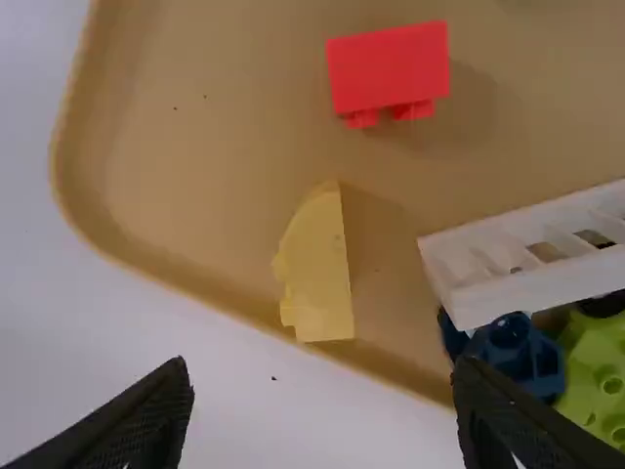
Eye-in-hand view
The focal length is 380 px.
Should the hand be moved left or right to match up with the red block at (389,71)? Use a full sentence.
Measured against the claw, the red block at (389,71) lies right.

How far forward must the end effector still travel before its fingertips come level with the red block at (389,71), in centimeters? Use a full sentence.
Along the tool axis, the red block at (389,71) sits beyond the tool tip by 4.5 centimeters.

